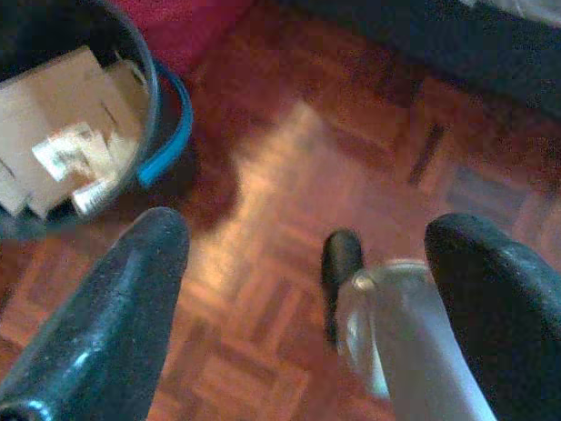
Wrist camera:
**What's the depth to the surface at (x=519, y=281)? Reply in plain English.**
The camera is separated from the surface at (x=519, y=281) by 6.6 cm.

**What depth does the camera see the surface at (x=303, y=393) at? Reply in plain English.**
The surface at (x=303, y=393) appears at a camera distance of 62.1 cm.

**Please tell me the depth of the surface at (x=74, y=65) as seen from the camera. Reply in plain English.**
The camera sees the surface at (x=74, y=65) at a depth of 47.1 cm.

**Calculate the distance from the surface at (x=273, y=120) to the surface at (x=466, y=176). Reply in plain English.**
The estimated distance from the surface at (x=466, y=176) to the surface at (x=273, y=120) is 36.2 cm.

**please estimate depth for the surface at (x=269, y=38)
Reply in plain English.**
The picture puts the surface at (x=269, y=38) at a depth of 68.6 cm.

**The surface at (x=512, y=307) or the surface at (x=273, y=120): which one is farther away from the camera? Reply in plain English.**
Of the two, the surface at (x=512, y=307) and the surface at (x=273, y=120), the farther is the surface at (x=273, y=120).

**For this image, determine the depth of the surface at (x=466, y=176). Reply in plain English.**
The camera sees the surface at (x=466, y=176) at a depth of 64.3 cm.

